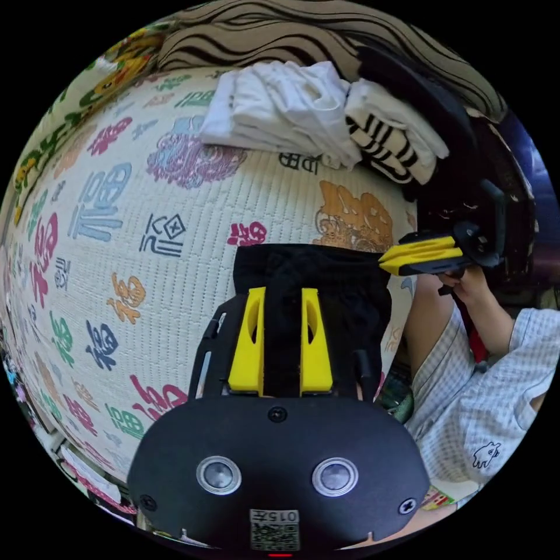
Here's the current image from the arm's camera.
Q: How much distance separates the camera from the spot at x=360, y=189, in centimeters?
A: Approximately 28.2 centimeters.
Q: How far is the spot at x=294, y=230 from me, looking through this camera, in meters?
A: Approximately 0.246 meters.
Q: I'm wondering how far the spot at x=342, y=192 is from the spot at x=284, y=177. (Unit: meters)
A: They're about 0.113 meters apart.
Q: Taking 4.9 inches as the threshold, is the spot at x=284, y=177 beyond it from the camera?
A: yes
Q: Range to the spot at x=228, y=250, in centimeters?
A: Estimated at 22.2 centimeters.
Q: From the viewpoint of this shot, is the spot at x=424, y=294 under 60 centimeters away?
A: yes
